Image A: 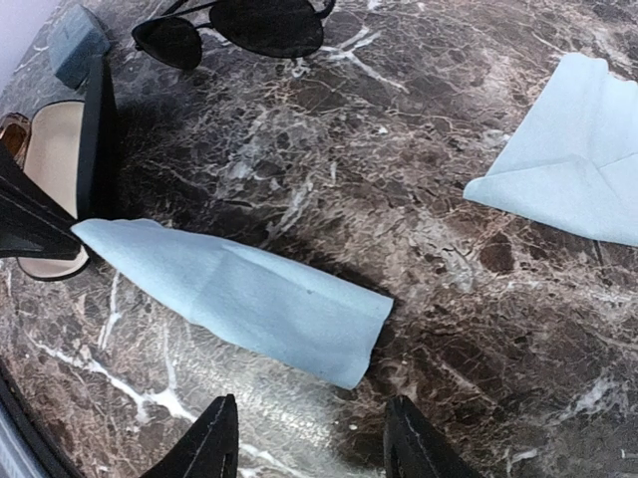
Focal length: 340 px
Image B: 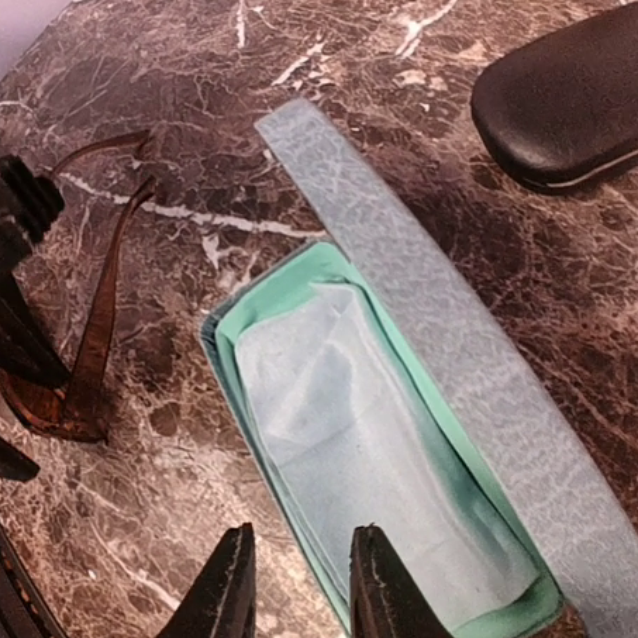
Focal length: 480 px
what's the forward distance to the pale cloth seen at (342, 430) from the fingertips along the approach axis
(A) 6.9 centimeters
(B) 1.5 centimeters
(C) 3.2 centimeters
(A)
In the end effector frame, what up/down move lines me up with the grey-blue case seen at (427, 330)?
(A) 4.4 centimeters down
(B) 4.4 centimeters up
(B)
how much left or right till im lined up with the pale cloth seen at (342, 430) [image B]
1.4 centimeters to the right
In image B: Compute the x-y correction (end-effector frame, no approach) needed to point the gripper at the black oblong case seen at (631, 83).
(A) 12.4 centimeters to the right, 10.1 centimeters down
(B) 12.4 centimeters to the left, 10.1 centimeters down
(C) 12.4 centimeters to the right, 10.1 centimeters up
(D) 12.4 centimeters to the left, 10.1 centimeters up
(C)
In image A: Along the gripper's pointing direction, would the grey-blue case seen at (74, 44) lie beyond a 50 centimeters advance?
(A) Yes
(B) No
(B)
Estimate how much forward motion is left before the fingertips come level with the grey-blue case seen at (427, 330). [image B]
1.6 centimeters
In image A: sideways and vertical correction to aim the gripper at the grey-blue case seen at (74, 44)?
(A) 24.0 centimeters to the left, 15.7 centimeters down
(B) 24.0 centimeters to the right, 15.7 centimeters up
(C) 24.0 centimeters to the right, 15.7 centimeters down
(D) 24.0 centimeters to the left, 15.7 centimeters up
(D)
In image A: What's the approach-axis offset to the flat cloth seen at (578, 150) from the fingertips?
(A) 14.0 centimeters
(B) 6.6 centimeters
(B)
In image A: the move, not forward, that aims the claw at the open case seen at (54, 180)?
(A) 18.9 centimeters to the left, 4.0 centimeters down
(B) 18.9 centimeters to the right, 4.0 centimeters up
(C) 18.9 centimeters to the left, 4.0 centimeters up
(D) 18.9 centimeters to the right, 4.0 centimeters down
(C)
